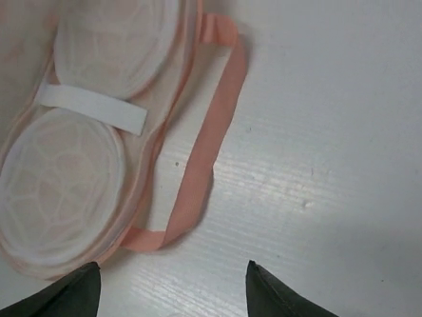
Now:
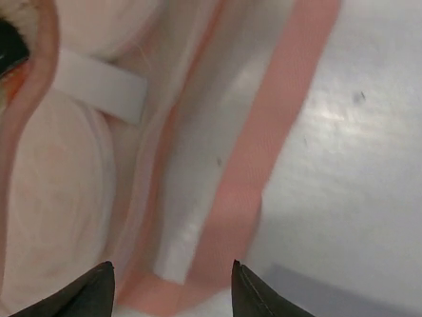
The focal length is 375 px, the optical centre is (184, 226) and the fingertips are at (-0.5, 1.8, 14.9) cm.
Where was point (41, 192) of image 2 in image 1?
[61, 188]
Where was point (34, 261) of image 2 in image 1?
[53, 234]
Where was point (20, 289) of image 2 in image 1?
[42, 252]
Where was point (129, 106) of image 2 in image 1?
[136, 125]
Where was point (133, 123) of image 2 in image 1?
[137, 135]
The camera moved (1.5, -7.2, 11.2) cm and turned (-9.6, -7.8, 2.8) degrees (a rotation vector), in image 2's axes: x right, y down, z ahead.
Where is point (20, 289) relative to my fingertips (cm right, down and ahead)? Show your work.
In image 1: (42, 252)
Lens distortion: small
Corrected for the turn = (42, 252) rotated by (9.6, 7.8, -2.8) degrees = (98, 195)
Shift in y = 195 − 289 = -94 px
Pixels from centre = 195 − 226 = -31 px
Depth = (focal length × move down − pixels from centre × move ahead) / shift = (375 × (-7.2) − (-31) × 11.2) / (-94) = (-2700 − (-347.2)) / (-94) = -2352.8 / (-94) = 25.0 cm
Right of the camera = (x − centre x) × depth / focal length = (20 − 184) × 25.0 / 375 = -10.9 cm
Down from the camera = (y − centre y) × depth / focal length = (289 − 226) × 25.0 / 375 = 4.2 cm
From the fingertips = (right, down, depth) − fingertips = (-10.9, 4.2, 25.0) − (-0.5, 1.8, 14.9) = (-10.4, 2.4, 10.1) cm
Would closing now pinch that exact spot? no
